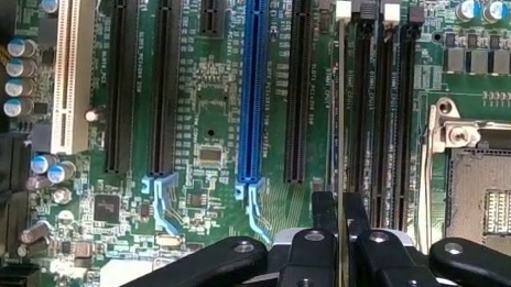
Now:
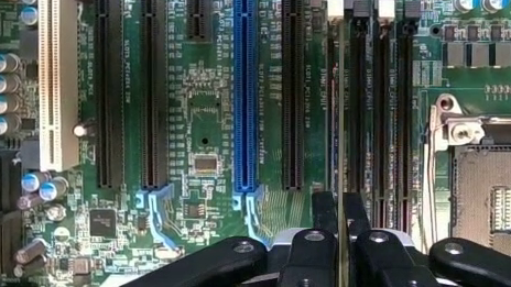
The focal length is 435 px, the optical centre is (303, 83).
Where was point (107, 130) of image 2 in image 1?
[117, 117]
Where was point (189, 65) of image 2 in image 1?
[200, 59]
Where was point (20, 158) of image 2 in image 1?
[31, 141]
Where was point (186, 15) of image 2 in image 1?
[200, 11]
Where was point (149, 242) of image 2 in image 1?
[151, 229]
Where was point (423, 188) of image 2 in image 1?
[420, 188]
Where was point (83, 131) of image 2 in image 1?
[94, 116]
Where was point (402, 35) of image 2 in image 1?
[405, 39]
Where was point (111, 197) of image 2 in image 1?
[117, 183]
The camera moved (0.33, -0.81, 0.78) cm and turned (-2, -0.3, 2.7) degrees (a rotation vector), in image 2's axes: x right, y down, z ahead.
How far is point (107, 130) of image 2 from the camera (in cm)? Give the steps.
Match in image 1: (117, 117)
Lens distortion: small
Corrected for the turn = (117, 117) rotated by (2, 0.3, -2.7) degrees = (122, 110)
Disparity in y = 110 - 130 = -20 px
Pixels from centre = 110 - 83 = 27 px
Depth = (focal length · move down - pixels from centre · move ahead) / disparity = (435 · (-0.81) - 27 · 0.78) / (-20) = (-352.35 - 21.06) / (-20) = -373.41 / (-20) = 18.7 cm
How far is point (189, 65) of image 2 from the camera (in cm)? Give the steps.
Match in image 1: (200, 59)
Lens distortion: small
Corrected for the turn = (200, 59) rotated by (2, 0.3, -2.7) degrees = (201, 49)
Disparity in y = 49 - 65 = -16 px
Pixels from centre = 49 - 83 = -34 px
Depth = (focal length · move down - pixels from centre · move ahead) / disparity = (435 · (-0.81) - (-34) · 0.78) / (-16) = (-352.35 - (-26.52)) / (-16) = -325.83 / (-16) = 20.4 cm
